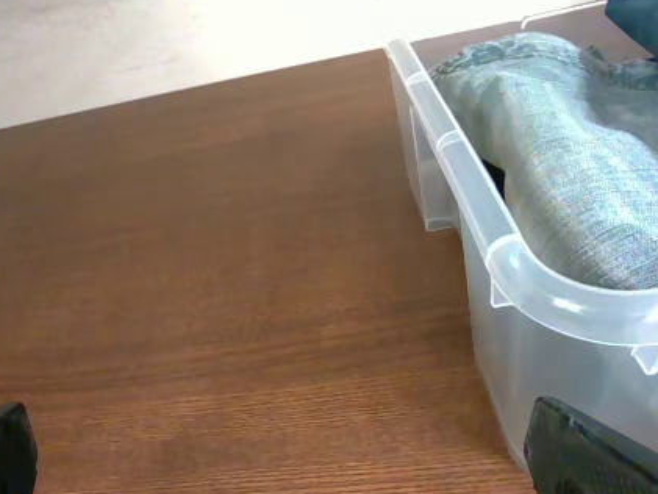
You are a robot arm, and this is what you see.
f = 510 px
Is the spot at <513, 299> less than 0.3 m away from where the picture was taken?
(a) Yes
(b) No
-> a
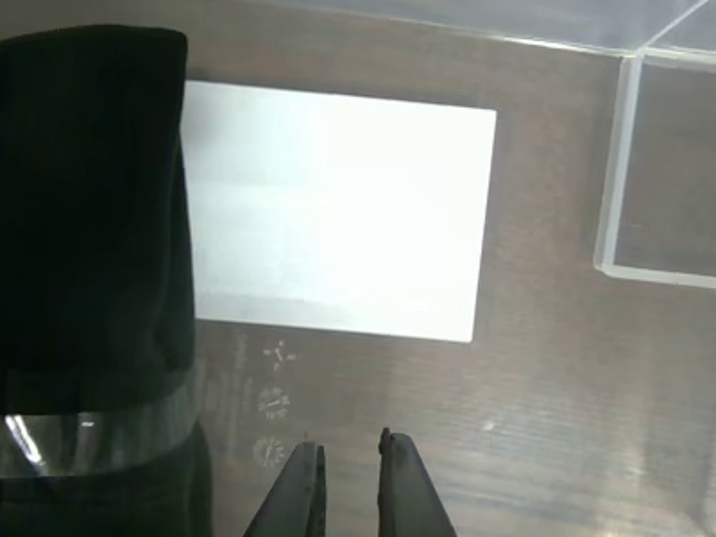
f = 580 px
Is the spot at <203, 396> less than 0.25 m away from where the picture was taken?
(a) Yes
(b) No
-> a
